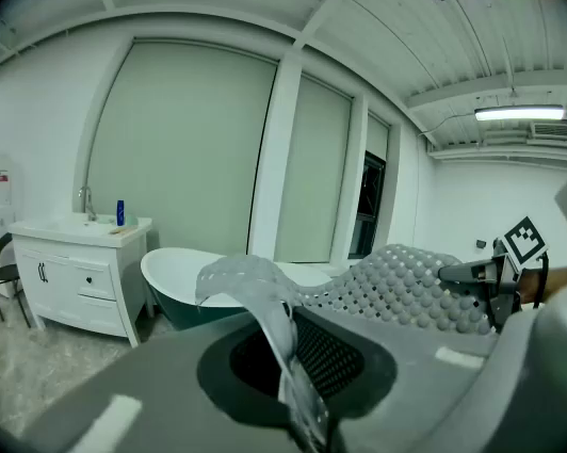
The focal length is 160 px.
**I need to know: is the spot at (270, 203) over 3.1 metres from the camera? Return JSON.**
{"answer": false}

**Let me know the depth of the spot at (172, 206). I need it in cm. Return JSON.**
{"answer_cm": 108.0}

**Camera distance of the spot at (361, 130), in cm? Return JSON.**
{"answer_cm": 139.9}

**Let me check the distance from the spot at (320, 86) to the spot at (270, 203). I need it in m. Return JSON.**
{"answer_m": 1.339}

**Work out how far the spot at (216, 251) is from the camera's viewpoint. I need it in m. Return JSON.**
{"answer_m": 1.280}

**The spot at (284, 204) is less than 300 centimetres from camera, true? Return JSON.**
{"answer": true}

